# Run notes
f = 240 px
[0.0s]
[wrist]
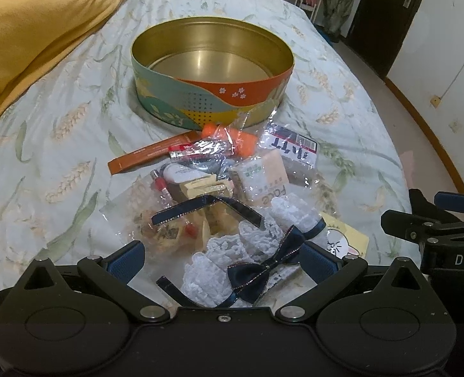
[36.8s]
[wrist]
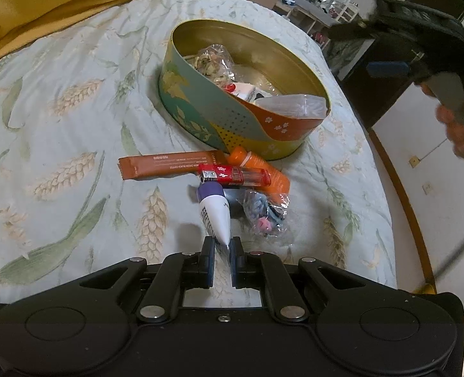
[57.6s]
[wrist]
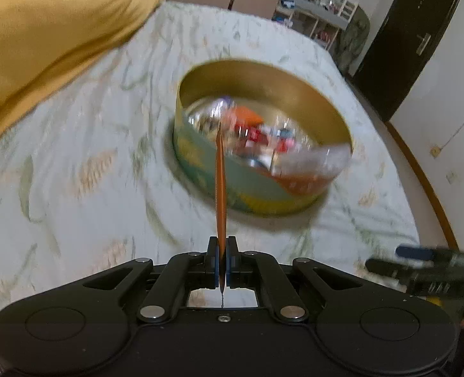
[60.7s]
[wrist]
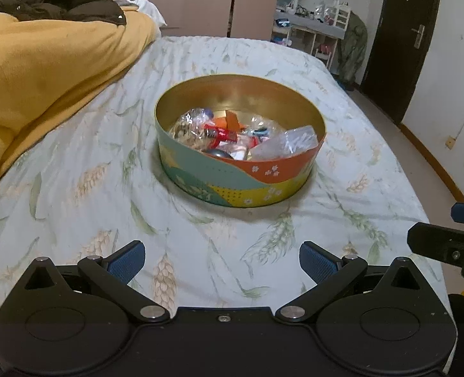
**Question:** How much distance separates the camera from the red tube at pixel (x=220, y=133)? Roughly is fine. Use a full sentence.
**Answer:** The camera is separated from the red tube at pixel (x=220, y=133) by 0.32 m.

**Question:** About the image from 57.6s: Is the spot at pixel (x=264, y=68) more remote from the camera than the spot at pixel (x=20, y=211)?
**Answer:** Yes

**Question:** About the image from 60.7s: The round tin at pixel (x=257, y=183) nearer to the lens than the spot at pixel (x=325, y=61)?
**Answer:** Yes

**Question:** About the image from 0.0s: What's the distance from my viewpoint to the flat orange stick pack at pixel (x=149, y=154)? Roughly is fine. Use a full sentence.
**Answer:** The camera sees the flat orange stick pack at pixel (x=149, y=154) at a depth of 0.29 m.

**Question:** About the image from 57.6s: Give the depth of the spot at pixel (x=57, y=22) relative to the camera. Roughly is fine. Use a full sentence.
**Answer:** The range from the camera to the spot at pixel (x=57, y=22) is 0.23 m.

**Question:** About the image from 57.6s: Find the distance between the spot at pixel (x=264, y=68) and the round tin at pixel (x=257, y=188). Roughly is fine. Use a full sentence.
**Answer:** Measured in 3D, the distance from the spot at pixel (x=264, y=68) to the round tin at pixel (x=257, y=188) is 0.26 m.

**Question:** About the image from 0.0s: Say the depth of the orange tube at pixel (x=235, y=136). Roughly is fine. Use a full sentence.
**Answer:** The range from the camera to the orange tube at pixel (x=235, y=136) is 0.32 m.

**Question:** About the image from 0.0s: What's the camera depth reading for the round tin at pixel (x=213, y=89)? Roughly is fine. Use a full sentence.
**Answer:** Looking through the camera, the round tin at pixel (x=213, y=89) is about 0.28 m away.

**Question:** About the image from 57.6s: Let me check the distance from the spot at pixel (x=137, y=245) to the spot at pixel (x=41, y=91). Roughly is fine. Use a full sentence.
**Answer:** The vector from the spot at pixel (x=137, y=245) to the spot at pixel (x=41, y=91) has a length of 0.33 m.

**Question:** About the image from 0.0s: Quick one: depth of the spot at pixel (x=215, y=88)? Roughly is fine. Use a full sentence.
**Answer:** The spot at pixel (x=215, y=88) lies at roughly 0.28 m from the camera.

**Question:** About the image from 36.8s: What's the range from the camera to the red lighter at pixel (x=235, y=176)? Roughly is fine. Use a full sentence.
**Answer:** Relative to the camera, the red lighter at pixel (x=235, y=176) sits at a depth of 0.25 m.

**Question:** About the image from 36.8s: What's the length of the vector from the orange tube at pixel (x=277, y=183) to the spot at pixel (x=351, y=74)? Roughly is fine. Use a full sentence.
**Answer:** distance from the orange tube at pixel (x=277, y=183) to the spot at pixel (x=351, y=74) is roughly 2.96 m

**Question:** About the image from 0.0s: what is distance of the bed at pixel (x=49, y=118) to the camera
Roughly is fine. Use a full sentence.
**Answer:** The bed at pixel (x=49, y=118) is at a depth of 0.30 m.

